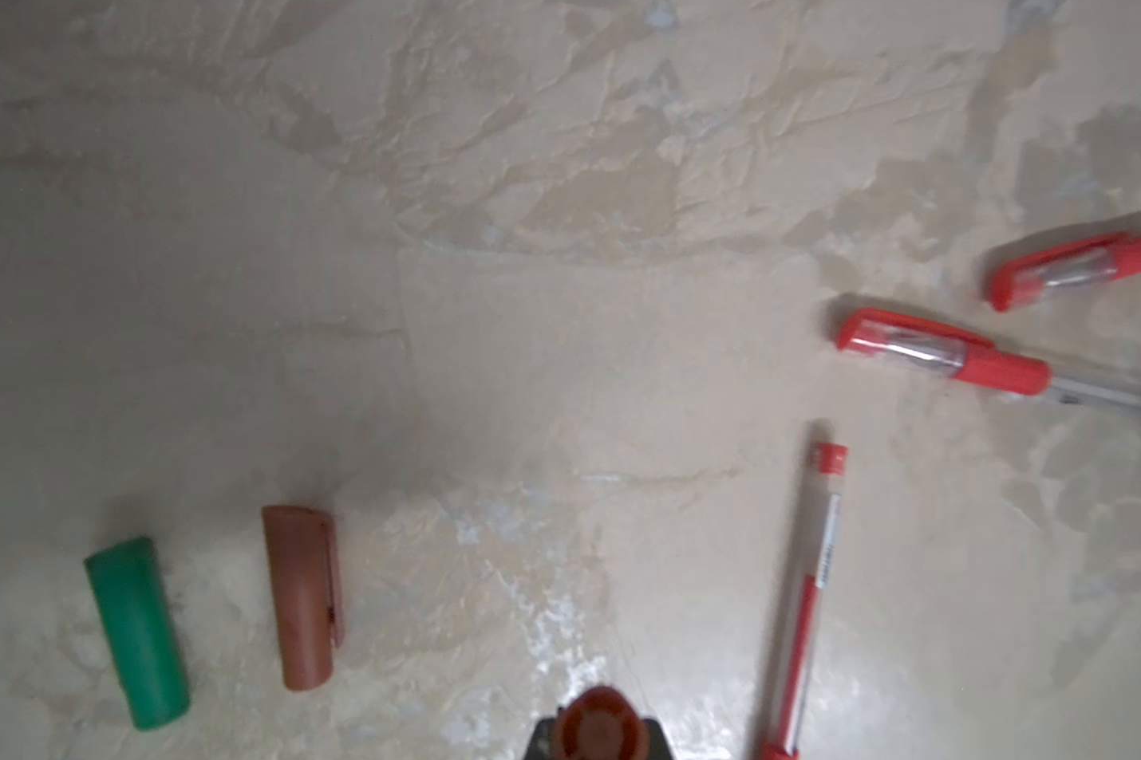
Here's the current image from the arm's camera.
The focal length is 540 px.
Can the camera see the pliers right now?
No.

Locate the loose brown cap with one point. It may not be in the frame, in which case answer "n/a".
(301, 597)

